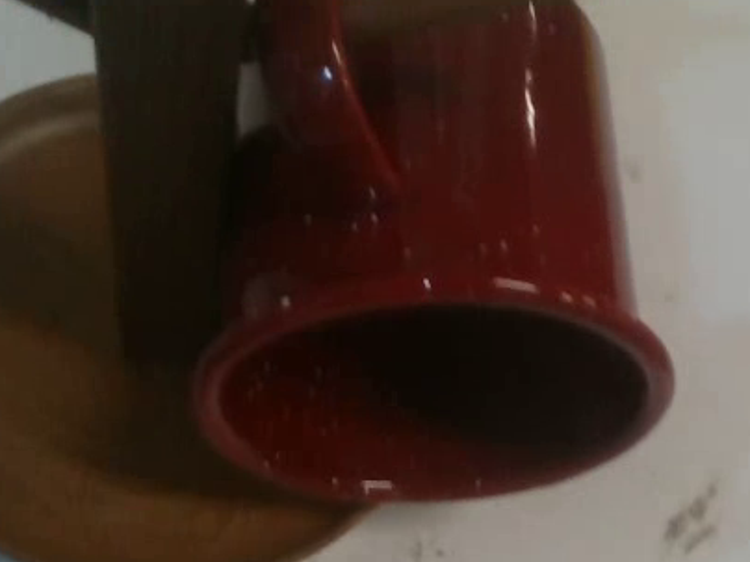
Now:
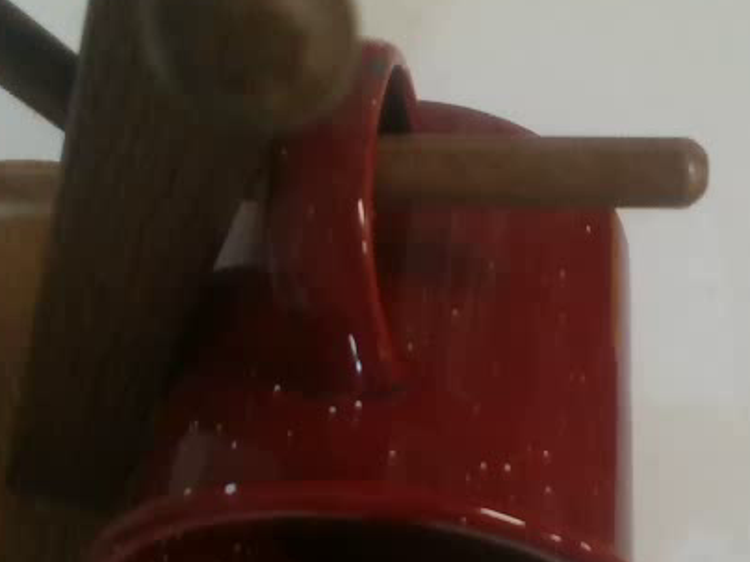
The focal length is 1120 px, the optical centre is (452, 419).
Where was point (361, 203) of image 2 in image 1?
[334, 43]
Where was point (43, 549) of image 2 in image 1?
[164, 405]
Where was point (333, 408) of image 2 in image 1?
[355, 226]
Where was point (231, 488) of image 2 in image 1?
[286, 301]
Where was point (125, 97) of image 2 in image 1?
[129, 0]
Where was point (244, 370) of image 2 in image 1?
[280, 210]
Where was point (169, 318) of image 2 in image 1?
[211, 179]
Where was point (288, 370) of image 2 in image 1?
[313, 201]
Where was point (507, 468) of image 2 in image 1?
[504, 246]
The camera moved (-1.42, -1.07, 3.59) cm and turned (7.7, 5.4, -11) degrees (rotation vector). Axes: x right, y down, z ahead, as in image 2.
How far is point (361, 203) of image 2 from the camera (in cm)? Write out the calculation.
Same point in image 1: (334, 43)
Lens distortion: small
With the camera's turn undone = (334, 43) rotated by (-7.7, -5.4, 11) degrees = (291, 175)
Parallax in x = 291 - 361 = -70 px
Pixels from centre = 291 - 452 = -161 px
Depth = (focal length * move right - pixels from centre * move ahead) / parallax = (1120 * (-1.42) - (-161) * 3.59) / (-70) = (-1590.4 - (-577.99)) / (-70) = -1012.41 / (-70) = 14.5 cm
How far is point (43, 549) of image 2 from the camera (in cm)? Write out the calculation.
Same point in image 1: (164, 405)
Lens distortion: small
With the camera's turn undone = (164, 405) rotated by (-7.7, -5.4, 11) degrees = (41, 490)
Parallax in y = 490 - 549 = -59 px
Pixels from centre = 490 - 419 = 71 px
Depth = (focal length * move down - pixels from centre * move ahead) / parallax = (1120 * (-1.07) - 71 * 3.59) / (-59) = (-1198.4 - 254.89) / (-59) = -1453.29 / (-59) = 24.6 cm
